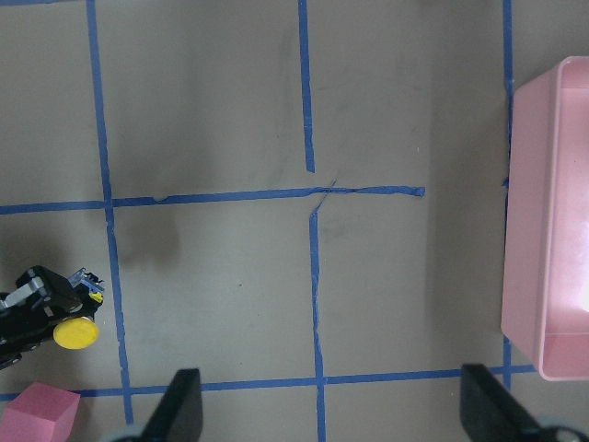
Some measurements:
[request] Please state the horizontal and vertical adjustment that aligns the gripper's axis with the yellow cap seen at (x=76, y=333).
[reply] 21.7 cm left / 6.9 cm down
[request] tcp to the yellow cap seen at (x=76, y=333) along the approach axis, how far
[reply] 22.6 cm
